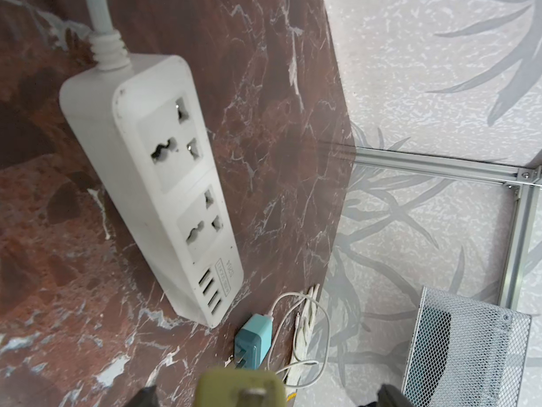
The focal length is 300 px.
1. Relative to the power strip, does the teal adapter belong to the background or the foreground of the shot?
the background
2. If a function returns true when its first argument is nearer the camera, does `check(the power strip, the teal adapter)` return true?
yes
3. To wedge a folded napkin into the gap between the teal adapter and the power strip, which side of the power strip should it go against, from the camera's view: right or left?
right
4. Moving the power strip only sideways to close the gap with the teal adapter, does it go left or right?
right
